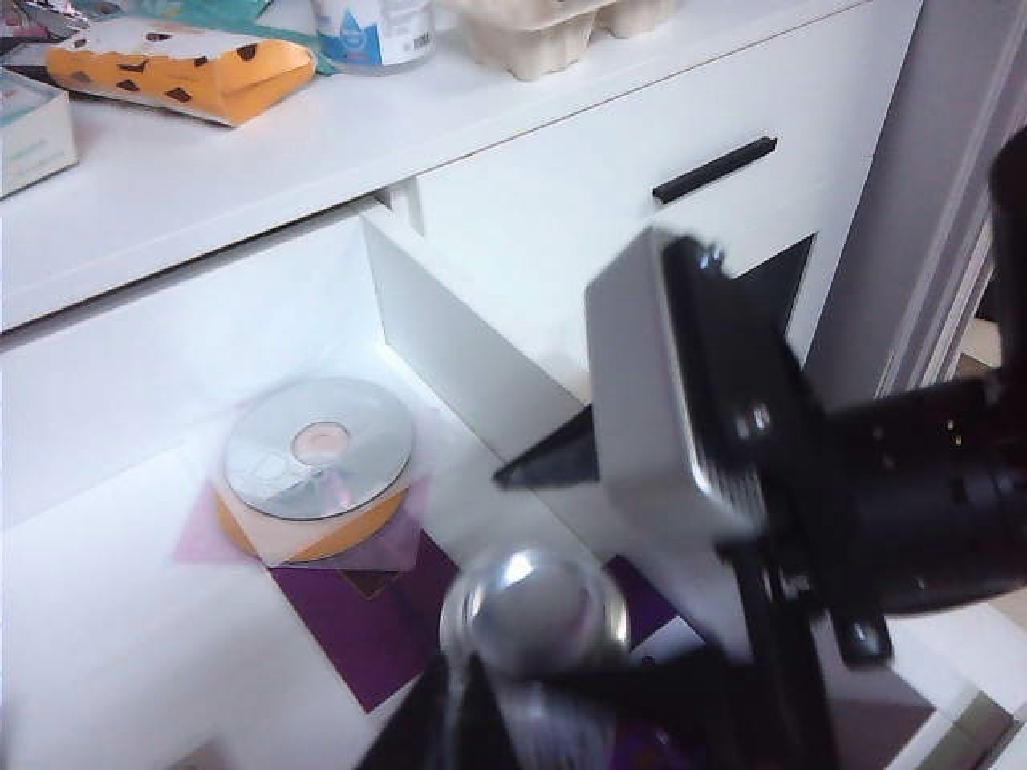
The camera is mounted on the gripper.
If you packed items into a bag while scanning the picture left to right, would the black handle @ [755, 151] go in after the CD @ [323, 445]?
Yes.
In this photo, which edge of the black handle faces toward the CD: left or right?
Left.
